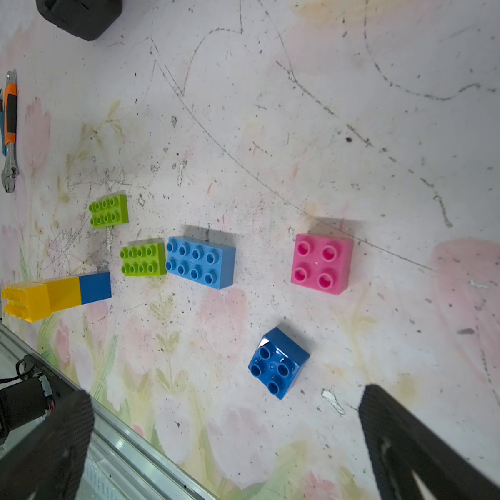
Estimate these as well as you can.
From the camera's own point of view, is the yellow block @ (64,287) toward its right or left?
left
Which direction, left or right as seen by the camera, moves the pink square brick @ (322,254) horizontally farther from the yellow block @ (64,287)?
right
